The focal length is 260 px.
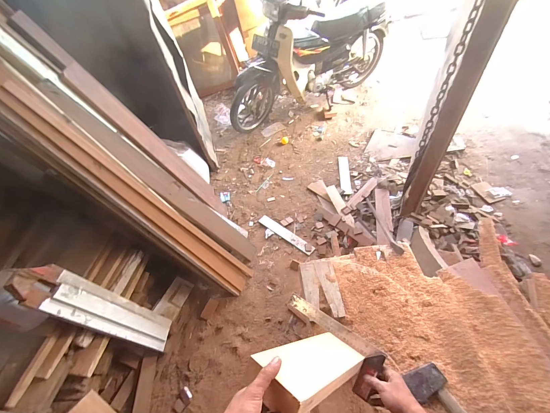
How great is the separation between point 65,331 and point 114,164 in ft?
2.40

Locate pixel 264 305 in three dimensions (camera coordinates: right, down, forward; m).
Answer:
(-0.057, 0.573, 1.505)

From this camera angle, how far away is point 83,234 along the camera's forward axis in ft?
4.84

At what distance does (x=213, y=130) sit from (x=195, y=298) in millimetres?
1785

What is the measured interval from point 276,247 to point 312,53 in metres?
1.68

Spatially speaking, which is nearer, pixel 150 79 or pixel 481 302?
pixel 481 302

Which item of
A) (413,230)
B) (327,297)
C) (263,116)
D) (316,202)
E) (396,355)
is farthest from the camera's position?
(263,116)

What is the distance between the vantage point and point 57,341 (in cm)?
108.0

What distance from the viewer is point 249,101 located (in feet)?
7.57

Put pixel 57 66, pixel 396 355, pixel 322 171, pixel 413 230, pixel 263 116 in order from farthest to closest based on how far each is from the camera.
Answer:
pixel 263 116
pixel 322 171
pixel 413 230
pixel 57 66
pixel 396 355

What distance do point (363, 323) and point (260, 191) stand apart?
1425mm

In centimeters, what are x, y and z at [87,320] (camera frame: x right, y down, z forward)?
(-76.1, 46.3, 105.1)

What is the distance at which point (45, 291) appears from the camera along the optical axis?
942 millimetres

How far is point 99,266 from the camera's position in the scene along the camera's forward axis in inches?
50.16

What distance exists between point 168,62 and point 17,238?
4.115ft

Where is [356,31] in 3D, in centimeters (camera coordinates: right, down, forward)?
(71.1, -151.9, 224.6)

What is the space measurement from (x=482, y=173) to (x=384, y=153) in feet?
2.41

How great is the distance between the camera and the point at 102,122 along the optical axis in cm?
114.3

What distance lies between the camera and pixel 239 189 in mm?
2136

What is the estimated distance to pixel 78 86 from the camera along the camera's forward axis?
3.523 feet

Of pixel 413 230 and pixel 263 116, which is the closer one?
pixel 413 230

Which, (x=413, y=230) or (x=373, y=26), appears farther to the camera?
(x=373, y=26)

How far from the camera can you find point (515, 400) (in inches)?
24.75
